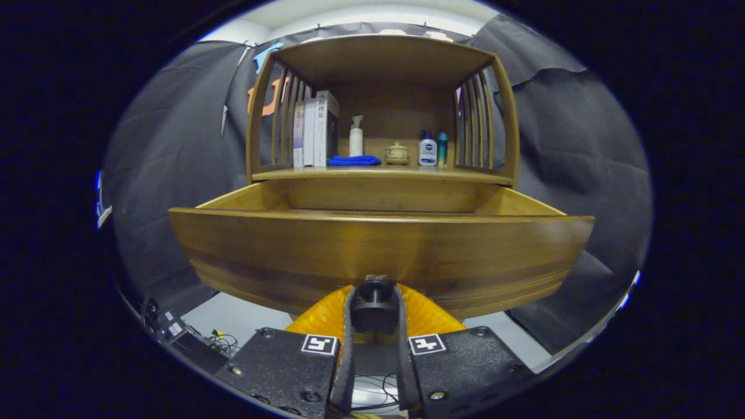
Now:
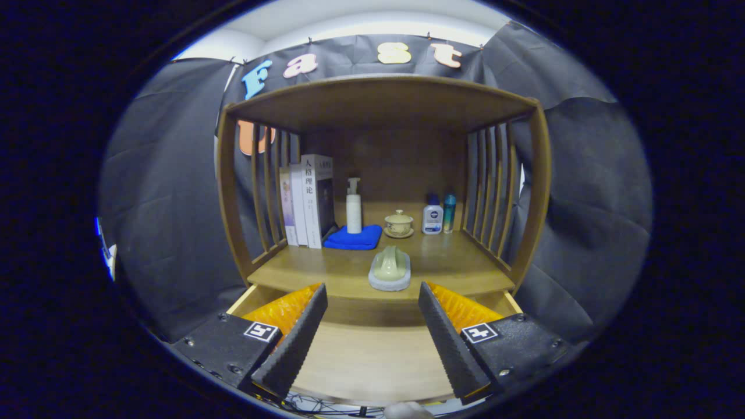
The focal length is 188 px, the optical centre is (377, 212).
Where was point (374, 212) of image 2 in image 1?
[374, 146]
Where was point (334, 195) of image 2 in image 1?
[339, 132]
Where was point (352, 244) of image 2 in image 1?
[355, 160]
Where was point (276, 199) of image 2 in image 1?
[290, 125]
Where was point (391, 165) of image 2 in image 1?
[390, 109]
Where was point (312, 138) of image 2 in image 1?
[323, 90]
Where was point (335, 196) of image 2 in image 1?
[339, 133]
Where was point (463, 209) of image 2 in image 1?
[454, 147]
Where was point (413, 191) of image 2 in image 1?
[409, 132]
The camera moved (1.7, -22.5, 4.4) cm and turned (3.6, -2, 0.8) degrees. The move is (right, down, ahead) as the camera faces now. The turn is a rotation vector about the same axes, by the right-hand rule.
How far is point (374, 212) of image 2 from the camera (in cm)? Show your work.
In image 1: (374, 146)
Lens distortion: too large to triangulate
Depth ≈ 60.3 cm
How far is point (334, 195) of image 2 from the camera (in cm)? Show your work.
In image 1: (339, 132)
Lens distortion: too large to triangulate
Depth ≈ 59.7 cm
